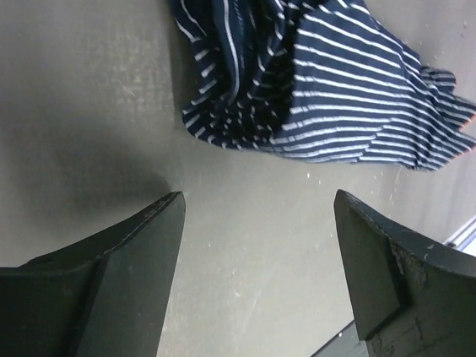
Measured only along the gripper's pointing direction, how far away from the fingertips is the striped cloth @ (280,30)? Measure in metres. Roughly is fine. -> ~0.04 metres
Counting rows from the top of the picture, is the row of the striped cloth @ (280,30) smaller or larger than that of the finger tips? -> smaller
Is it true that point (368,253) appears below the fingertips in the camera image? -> yes
